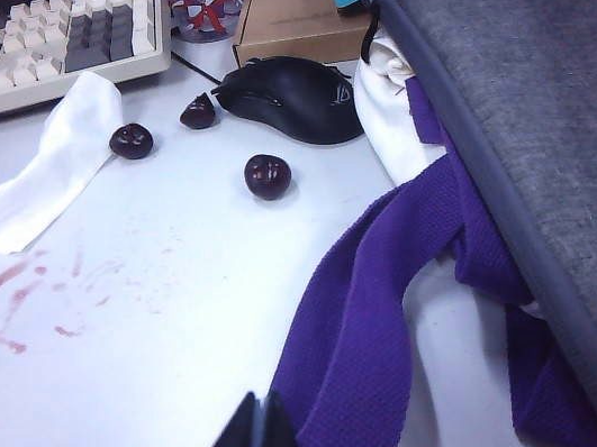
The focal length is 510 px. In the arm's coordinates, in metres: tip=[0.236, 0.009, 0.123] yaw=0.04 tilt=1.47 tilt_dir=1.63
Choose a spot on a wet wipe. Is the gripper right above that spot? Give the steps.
Wet wipe: pixel (44, 176)
Where the gripper would land: below the picture
Offset right in the picture ≈ -0.196 m
Offset up in the picture ≈ 0.237 m
Picture right, in the arm's axes = (cos(yaw), sin(yaw)) = (cos(0.04), sin(0.04)) = (0.999, 0.040)
Picture up, in the arm's axes = (-sin(yaw), cos(yaw)) = (-0.040, 0.999)
Move = offset right × picture right + offset up × picture up = -0.196 × (0.999, 0.040) + 0.237 × (-0.040, 0.999) = (-0.205, 0.229) m
New position = tip + move = (0.236, 0.009) + (-0.205, 0.229) = (0.031, 0.238) m
Distance to move = √((-0.205)² + 0.229²) = 0.307 m
Lined up (within 0.02 m)? 0.307 ≥ 0.02, so no
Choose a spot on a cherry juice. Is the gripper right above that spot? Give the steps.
Cherry juice: pixel (20, 295)
Where the gripper would land: below the picture
Offset right in the picture ≈ -0.175 m
Offset up in the picture ≈ 0.140 m
Picture right, in the arm's axes = (cos(yaw), sin(yaw)) = (cos(0.04), sin(0.04)) = (0.999, 0.040)
Picture up, in the arm's axes = (-sin(yaw), cos(yaw)) = (-0.040, 0.999)
Move = offset right × picture right + offset up × picture up = -0.175 × (0.999, 0.040) + 0.140 × (-0.040, 0.999) = (-0.180, 0.133) m
New position = tip + move = (0.236, 0.009) + (-0.180, 0.133) = (0.056, 0.142) m
Distance to move = √((-0.180)² + 0.133²) = 0.224 m
Lined up (within 0.02 m)? 0.224 ≥ 0.02, so no
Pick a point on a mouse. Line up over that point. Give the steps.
Mouse: pixel (291, 98)
Where the gripper would land: below the picture
Offset right in the picture ≈ -0.020 m
Offset up in the picture ≈ 0.274 m
Picture right, in the arm's axes = (cos(yaw), sin(yaw)) = (cos(0.04), sin(0.04)) = (0.999, 0.040)
Picture up, in the arm's axes = (-sin(yaw), cos(yaw)) = (-0.040, 0.999)
Move = offset right × picture right + offset up × picture up = -0.020 × (0.999, 0.040) + 0.274 × (-0.040, 0.999) = (-0.031, 0.273) m
New position = tip + move = (0.236, 0.009) + (-0.031, 0.273) = (0.205, 0.282) m
Distance to move = √((-0.031)² + 0.273²) = 0.275 m
Already lined up (within 0.02 m)? 0.275 ≥ 0.02, so no
